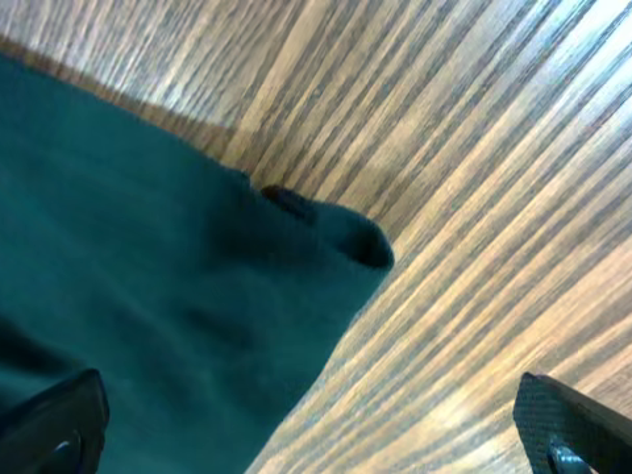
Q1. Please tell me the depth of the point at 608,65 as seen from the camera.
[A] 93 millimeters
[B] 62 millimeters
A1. [A]

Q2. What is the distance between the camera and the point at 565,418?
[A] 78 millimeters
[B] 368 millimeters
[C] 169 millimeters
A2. [A]

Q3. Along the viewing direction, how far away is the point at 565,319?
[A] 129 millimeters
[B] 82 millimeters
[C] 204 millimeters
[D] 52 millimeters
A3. [A]

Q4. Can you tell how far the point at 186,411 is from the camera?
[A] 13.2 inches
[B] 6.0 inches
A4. [B]

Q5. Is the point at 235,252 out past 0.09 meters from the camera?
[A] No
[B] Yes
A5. [B]

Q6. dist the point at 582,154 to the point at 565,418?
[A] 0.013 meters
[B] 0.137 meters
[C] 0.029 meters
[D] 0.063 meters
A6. [D]

